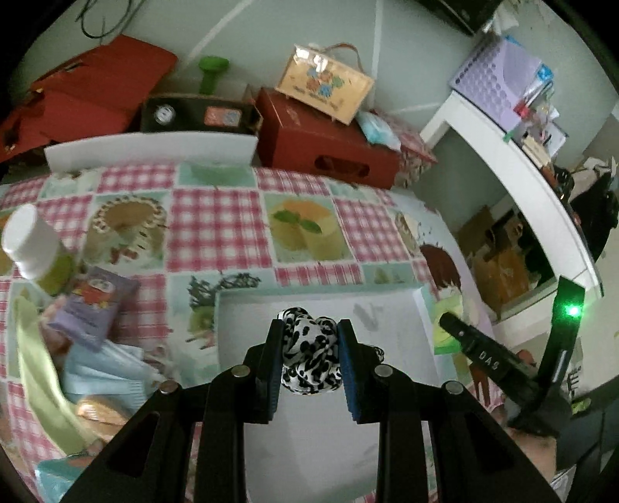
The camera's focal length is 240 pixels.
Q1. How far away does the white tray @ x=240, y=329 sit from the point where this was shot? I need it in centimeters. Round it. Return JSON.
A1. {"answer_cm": 22}

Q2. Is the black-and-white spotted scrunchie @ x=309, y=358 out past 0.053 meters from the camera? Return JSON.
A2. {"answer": true}

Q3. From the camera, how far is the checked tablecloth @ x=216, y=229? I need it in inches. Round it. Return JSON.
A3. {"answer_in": 11}

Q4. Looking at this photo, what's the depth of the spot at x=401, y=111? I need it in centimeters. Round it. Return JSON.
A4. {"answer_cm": 63}

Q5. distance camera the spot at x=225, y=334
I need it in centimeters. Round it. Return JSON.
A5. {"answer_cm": 21}

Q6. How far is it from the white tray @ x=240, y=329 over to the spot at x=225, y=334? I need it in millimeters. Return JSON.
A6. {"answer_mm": 16}

